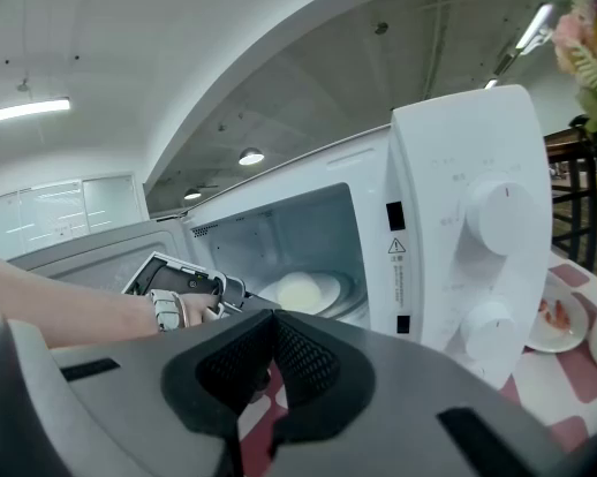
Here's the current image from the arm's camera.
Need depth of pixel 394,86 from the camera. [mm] Approximately 3162 mm.
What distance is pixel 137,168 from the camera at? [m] I'd estimate 2.24 m.
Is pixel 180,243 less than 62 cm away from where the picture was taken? yes
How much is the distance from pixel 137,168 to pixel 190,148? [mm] Just about 1446 mm.
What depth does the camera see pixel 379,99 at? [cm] Depth: 366 cm.
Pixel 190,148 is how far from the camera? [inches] About 131 in.
